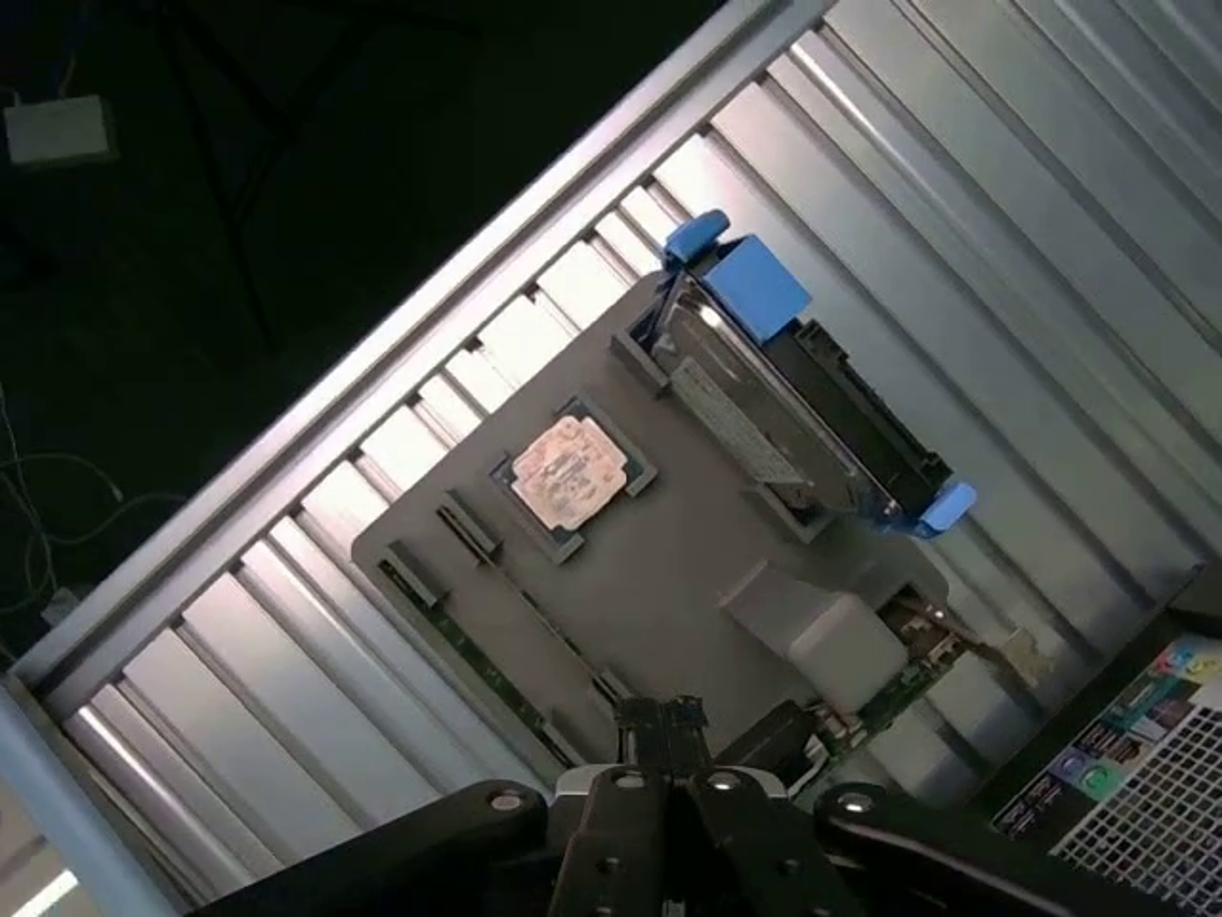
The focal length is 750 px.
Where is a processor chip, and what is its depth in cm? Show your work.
Pixel: (569, 472)
Edges: (531, 509), (608, 437)
Apparent span = sqrt((608 - 531)^2 + (509 - 437)^2) = 105 px
Physical span ≈ 4.9 cm
Depth = focal length * physical span / apparent span = 750 * 4.9 / 105 = 35.0 cm
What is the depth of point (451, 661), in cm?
36.6
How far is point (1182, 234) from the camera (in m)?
0.378
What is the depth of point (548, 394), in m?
0.365
